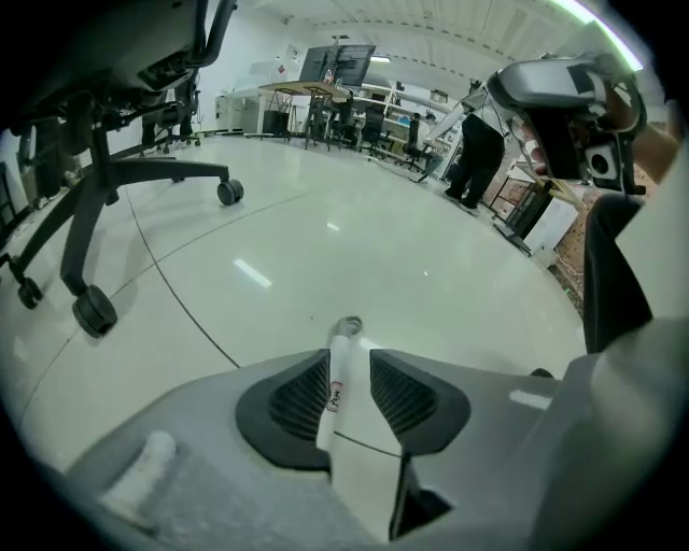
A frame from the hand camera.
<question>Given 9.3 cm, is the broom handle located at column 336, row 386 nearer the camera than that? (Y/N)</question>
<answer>N</answer>
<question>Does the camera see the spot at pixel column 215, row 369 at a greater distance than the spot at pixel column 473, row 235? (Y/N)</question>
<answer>N</answer>
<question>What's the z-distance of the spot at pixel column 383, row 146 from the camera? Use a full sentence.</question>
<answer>From the lens, the spot at pixel column 383, row 146 is about 326.3 cm away.</answer>
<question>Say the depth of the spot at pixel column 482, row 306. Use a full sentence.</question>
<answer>The depth at the spot at pixel column 482, row 306 is 30.3 cm.</answer>
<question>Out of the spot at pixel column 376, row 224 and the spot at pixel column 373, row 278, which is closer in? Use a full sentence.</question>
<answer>In this photo, of the spot at pixel column 376, row 224 and the spot at pixel column 373, row 278, the one closer to the camera is the spot at pixel column 373, row 278.</answer>
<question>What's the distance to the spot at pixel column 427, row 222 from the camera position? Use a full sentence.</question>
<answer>Measured from the camera, the spot at pixel column 427, row 222 is 60.1 cm away.</answer>
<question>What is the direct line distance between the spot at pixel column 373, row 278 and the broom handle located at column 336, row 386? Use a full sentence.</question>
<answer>The straight-line distance between the spot at pixel column 373, row 278 and the broom handle located at column 336, row 386 is 18.4 cm.</answer>
